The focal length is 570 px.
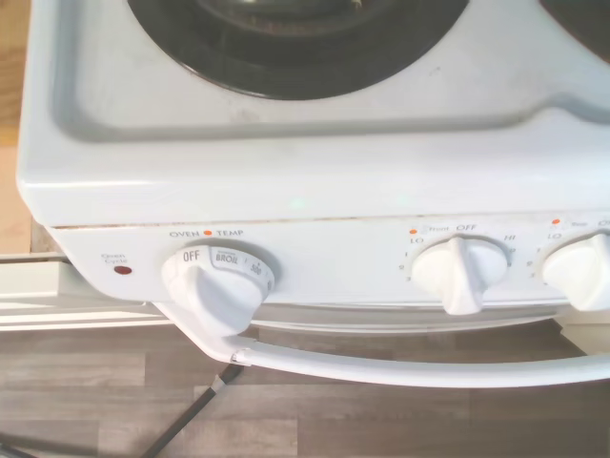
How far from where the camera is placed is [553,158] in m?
0.26

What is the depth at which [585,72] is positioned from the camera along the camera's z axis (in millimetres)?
275

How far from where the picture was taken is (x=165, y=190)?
0.892 feet

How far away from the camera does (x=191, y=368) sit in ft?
3.85

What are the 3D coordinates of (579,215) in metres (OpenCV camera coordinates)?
(0.130, -0.008, 0.282)

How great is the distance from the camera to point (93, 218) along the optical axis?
29.1 cm

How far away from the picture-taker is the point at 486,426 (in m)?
1.13

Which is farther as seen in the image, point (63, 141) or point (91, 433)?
point (91, 433)

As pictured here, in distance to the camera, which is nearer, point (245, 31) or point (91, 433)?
point (245, 31)

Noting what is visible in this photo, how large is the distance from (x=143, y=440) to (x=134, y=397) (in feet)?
0.28

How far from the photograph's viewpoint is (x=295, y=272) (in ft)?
1.08

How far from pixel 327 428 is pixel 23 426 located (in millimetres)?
615

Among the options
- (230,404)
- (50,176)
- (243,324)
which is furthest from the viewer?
(230,404)

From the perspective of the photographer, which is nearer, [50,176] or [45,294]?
[50,176]

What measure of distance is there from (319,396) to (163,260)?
34.61 inches

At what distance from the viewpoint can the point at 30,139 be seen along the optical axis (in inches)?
10.62

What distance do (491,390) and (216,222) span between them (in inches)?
38.94

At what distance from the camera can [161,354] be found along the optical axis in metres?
1.18

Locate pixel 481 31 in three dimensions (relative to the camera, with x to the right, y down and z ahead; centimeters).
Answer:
(8.2, -9.7, 27.9)

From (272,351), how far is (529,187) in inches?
8.38

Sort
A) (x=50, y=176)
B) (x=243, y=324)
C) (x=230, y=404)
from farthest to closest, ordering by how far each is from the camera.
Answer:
1. (x=230, y=404)
2. (x=243, y=324)
3. (x=50, y=176)

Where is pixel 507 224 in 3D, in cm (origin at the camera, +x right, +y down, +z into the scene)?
(9.7, -0.4, 28.7)

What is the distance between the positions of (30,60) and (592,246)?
289mm
